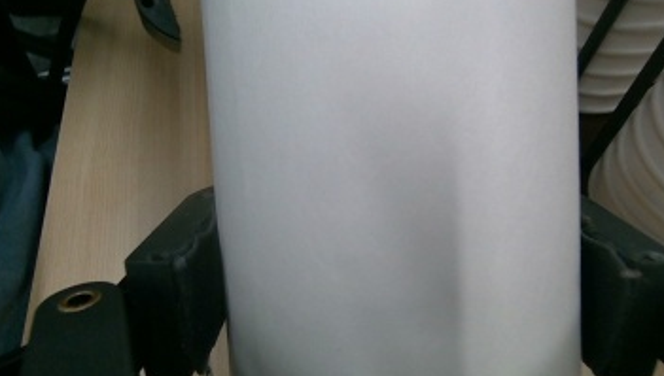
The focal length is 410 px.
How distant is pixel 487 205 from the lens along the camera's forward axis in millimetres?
61

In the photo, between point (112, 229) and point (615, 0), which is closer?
point (615, 0)

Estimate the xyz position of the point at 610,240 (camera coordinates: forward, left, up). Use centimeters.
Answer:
(7.2, -5.0, -1.0)

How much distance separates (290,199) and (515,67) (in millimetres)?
39

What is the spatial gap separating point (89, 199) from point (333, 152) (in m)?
0.23

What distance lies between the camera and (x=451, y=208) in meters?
0.06

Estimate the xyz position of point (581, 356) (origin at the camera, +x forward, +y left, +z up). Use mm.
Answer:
(76, -48, -32)

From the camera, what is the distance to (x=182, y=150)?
256 mm

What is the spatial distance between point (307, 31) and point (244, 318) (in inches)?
1.94

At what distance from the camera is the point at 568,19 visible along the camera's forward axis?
0.07 m

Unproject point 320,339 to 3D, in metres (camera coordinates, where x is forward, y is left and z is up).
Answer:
(0.065, 0.002, -0.024)

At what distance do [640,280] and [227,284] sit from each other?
7.1cm

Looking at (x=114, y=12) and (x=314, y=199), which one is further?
(x=114, y=12)

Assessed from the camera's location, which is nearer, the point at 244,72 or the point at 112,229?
the point at 244,72

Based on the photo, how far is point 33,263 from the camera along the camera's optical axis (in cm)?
23.0

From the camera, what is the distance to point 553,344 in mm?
67

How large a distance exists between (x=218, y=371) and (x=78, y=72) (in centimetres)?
24.2

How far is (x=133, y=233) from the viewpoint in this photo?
0.23 m

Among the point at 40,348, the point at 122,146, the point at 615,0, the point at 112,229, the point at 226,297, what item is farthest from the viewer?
the point at 122,146

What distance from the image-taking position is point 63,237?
0.764ft

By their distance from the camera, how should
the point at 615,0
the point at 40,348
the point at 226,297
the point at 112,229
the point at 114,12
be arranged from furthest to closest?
the point at 114,12 > the point at 112,229 > the point at 615,0 > the point at 226,297 > the point at 40,348

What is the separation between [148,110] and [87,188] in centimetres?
6.3

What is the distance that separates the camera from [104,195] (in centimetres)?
24.5
